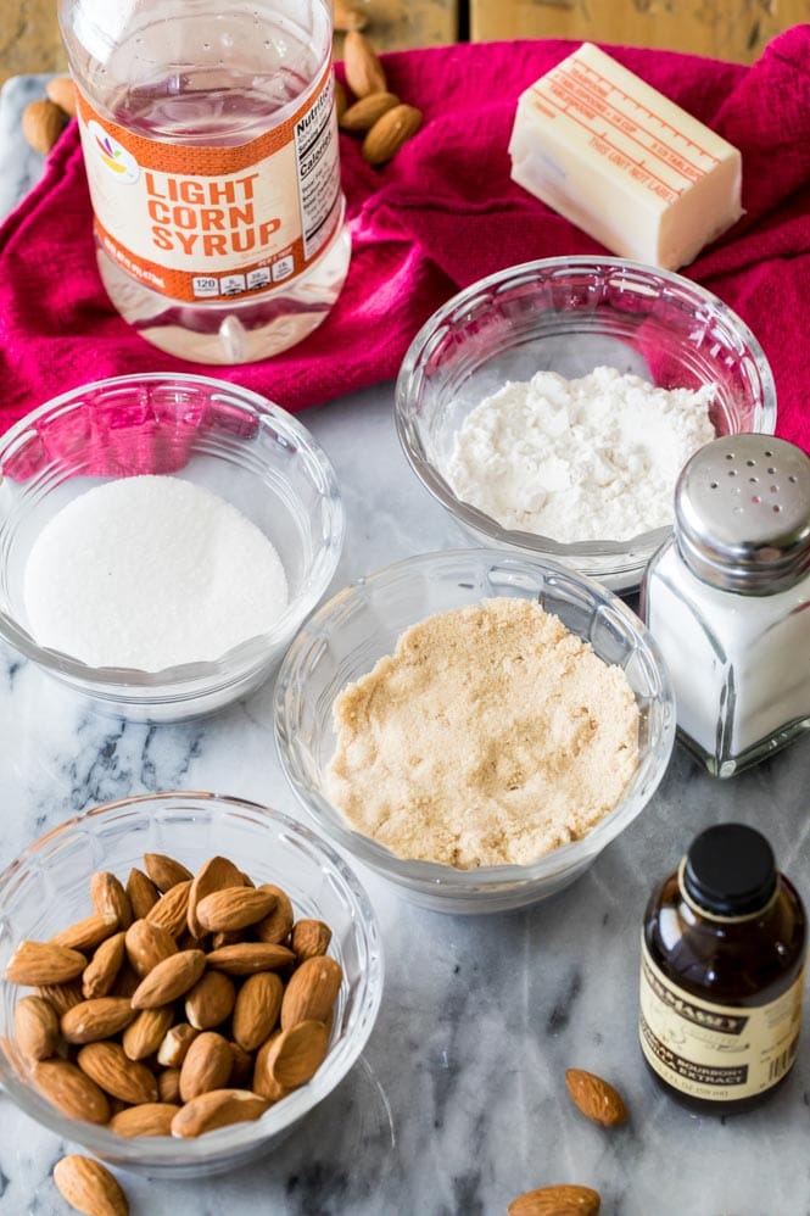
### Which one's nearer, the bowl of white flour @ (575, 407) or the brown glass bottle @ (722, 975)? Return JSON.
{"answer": "brown glass bottle"}

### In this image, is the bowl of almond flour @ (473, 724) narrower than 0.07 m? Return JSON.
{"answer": false}

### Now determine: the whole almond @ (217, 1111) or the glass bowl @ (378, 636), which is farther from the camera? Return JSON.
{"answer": "glass bowl"}

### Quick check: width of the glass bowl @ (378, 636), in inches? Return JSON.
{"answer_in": 4.1}

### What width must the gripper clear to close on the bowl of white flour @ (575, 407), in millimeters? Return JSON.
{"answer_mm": 104}

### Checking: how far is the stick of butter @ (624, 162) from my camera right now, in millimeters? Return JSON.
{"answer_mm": 800}

